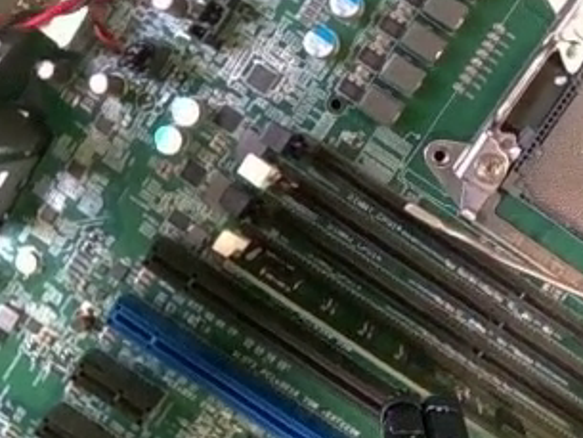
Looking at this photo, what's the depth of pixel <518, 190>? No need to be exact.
approximately 20cm
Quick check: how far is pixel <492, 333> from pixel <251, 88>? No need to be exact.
approximately 10cm
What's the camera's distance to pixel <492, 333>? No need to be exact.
approximately 21cm
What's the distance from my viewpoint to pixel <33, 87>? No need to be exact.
approximately 22cm
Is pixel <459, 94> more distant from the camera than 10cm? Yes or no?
yes
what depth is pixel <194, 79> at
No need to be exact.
approximately 21cm
